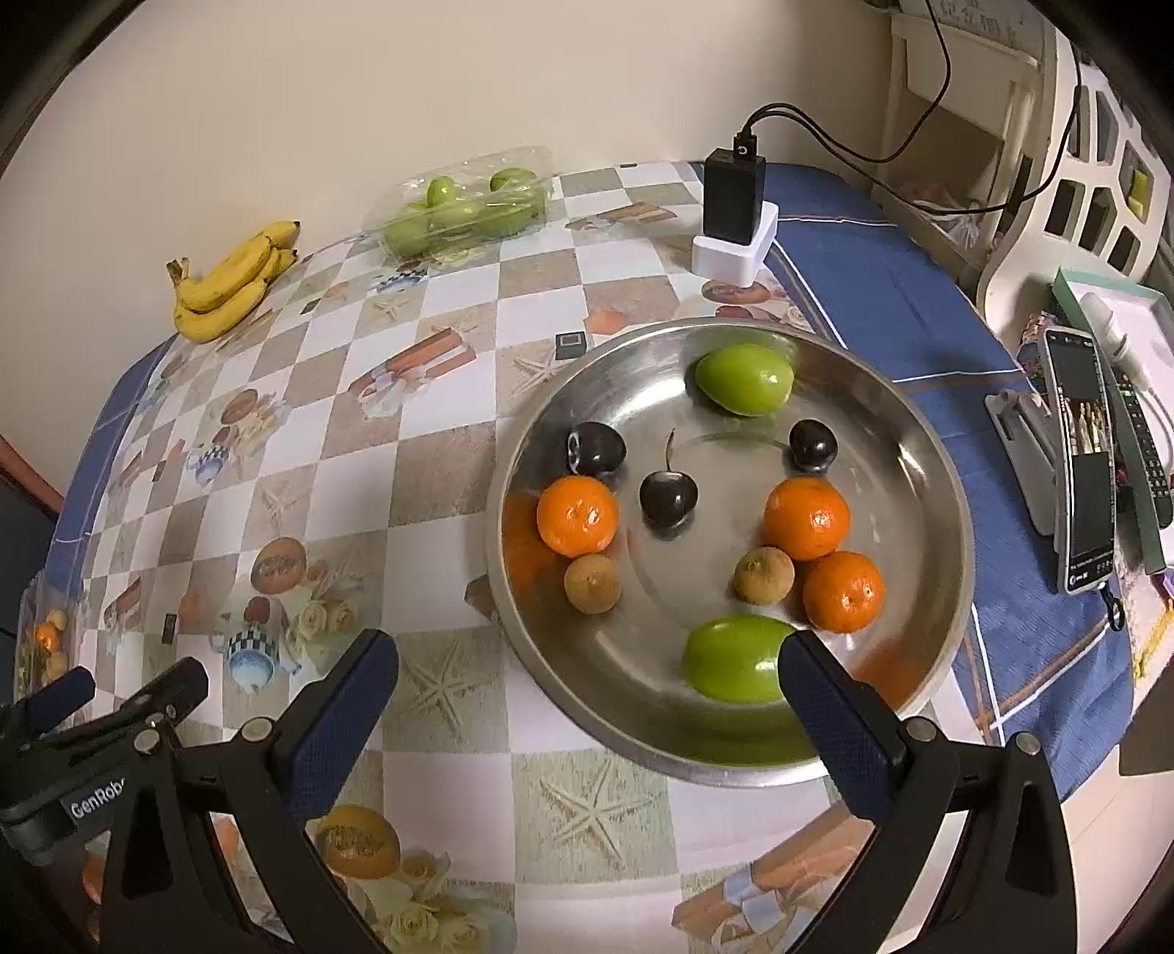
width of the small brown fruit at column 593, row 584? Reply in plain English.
Maybe 2.4 cm.

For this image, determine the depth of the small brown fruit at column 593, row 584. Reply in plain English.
I'd estimate 18.7 cm.

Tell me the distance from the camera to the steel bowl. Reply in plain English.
16.7 cm.

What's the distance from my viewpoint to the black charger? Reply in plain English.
I'd say 24.4 cm.

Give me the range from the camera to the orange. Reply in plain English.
Looks like 19.5 cm.

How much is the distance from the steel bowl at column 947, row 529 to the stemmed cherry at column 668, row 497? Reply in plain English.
My estimate is 14.5 cm.

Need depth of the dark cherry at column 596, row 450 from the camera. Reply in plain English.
The depth is 22.0 cm.

